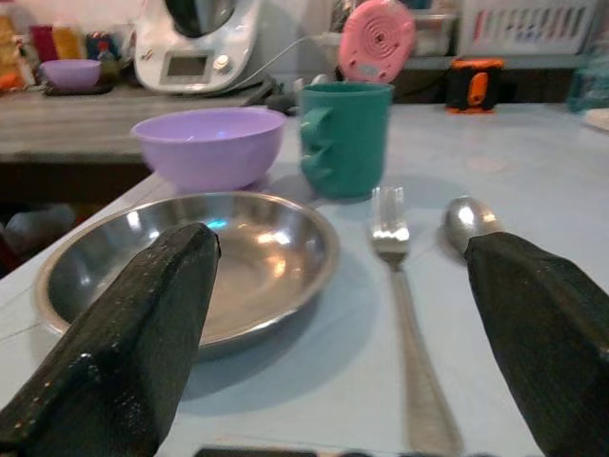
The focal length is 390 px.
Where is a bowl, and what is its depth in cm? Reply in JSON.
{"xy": [214, 149], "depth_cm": 31.1}
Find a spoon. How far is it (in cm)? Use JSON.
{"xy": [544, 311], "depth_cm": 7.0}
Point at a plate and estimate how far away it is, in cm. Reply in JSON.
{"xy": [278, 243], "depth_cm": 26.8}
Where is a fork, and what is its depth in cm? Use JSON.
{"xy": [432, 427], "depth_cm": 15.3}
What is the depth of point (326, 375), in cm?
17.8
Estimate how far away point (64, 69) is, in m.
0.963
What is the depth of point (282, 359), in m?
0.187
